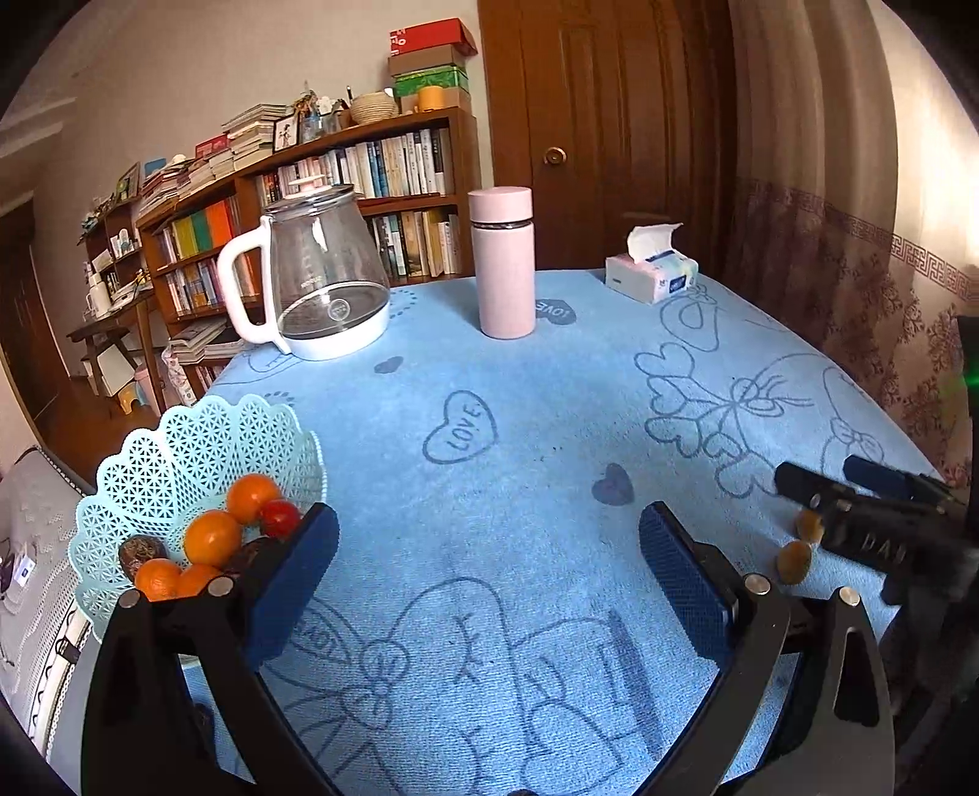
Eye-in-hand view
**Question:** Which direction, right or left, would a robot push the tissue box @ [650, 280] to get it to the pale blue lattice basket @ [171, 474]? Answer in JSON.
**Answer:** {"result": "left"}

**Question:** If the robot picked up the pink flask, which horizontal direction would it need to carry it to reach the pale blue lattice basket @ [171, 474]? Answer in JSON.
**Answer:** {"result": "left"}

**Question:** The pink flask doesn't move, so does the red tomato @ [280, 518] have to travel farther from the camera or closer to the camera to get to it? Answer in JSON.
**Answer:** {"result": "farther"}

**Question:** Suppose the fingers open to 0.03m. Is the pink flask narrow enough to slip between them? Answer in JSON.
**Answer:** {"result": false}

**Question:** To get to the tissue box @ [650, 280], which way along the depth axis does the red tomato @ [280, 518] move, closer to the camera or farther from it? Answer in JSON.
**Answer:** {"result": "farther"}

**Question:** So if the pale blue lattice basket @ [171, 474] were to go to where the red tomato @ [280, 518] is, what's that move in the camera's left/right, up/down and forward/back? (Unit: metres) Positive means right and up and forward. Answer in JSON.
**Answer:** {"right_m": 0.132, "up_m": -0.011, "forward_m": -0.029}

**Question:** Please state whether the pale blue lattice basket @ [171, 474] is down or up from the tissue box @ [650, 280] in the image frame. Answer in JSON.
**Answer:** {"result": "down"}

